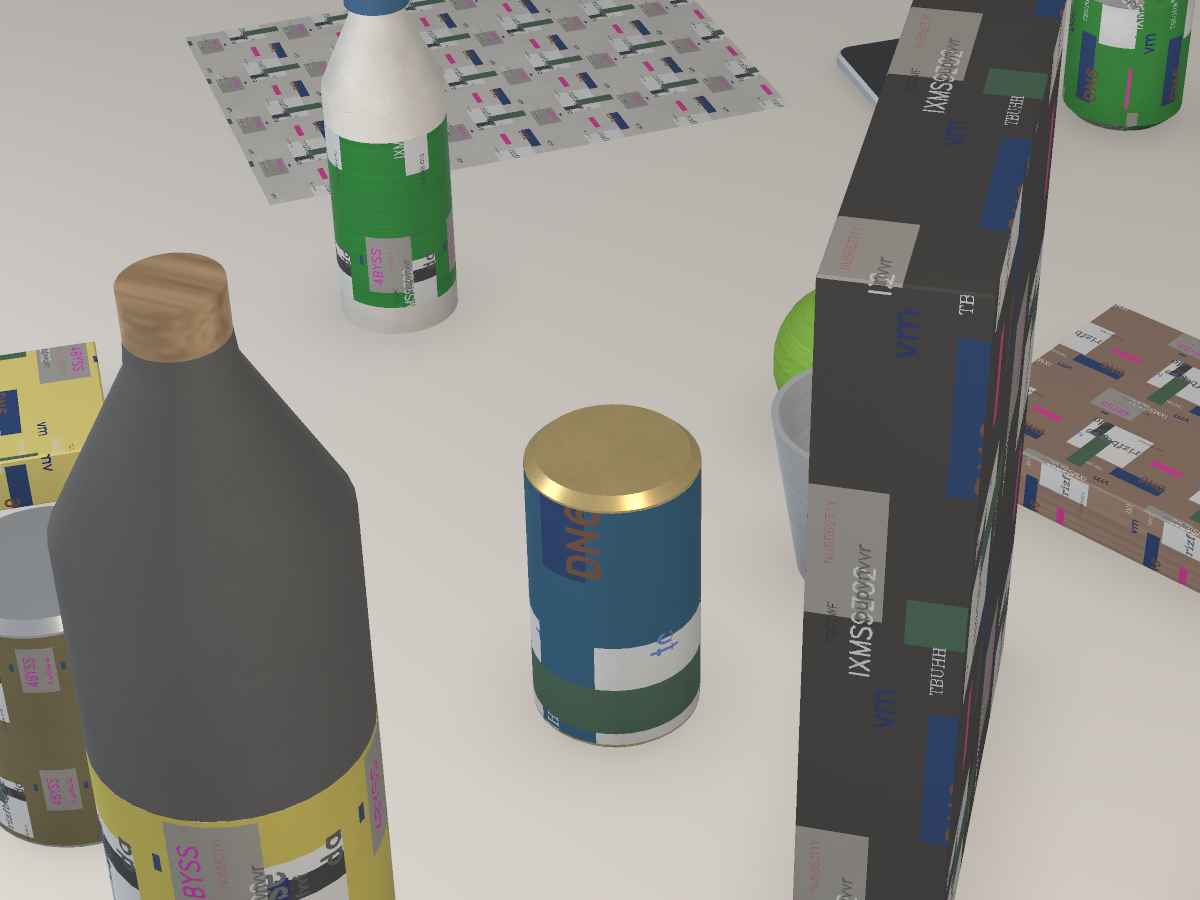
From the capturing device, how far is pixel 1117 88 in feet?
4.42

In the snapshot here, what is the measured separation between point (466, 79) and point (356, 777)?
29.52 inches

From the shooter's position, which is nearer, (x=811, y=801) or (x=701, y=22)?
(x=811, y=801)

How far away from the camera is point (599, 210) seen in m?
1.31

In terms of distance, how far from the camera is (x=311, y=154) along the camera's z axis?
136.1 cm

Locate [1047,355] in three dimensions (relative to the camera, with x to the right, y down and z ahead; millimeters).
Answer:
(203, -43, 1138)

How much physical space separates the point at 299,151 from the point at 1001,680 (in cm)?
54.9

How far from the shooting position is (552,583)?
3.059ft

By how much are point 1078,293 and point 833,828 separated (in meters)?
0.48

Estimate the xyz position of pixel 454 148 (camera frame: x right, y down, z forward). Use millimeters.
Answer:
(-79, -164, 1363)

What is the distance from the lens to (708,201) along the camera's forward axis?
131.2 centimetres

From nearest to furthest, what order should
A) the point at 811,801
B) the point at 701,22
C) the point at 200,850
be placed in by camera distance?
the point at 200,850
the point at 811,801
the point at 701,22

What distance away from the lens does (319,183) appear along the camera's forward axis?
1335 mm

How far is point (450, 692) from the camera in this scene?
39.42 inches

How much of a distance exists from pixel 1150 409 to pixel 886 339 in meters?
0.42

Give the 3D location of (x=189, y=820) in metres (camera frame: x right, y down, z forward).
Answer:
(-0.119, 0.107, 0.724)

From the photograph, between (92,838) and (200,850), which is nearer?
(200,850)

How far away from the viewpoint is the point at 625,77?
1.43m

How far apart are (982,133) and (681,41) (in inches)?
28.00

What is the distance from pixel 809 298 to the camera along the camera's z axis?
1.11m

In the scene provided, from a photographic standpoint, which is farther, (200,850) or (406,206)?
(406,206)

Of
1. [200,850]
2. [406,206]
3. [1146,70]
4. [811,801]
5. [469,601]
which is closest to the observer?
[200,850]
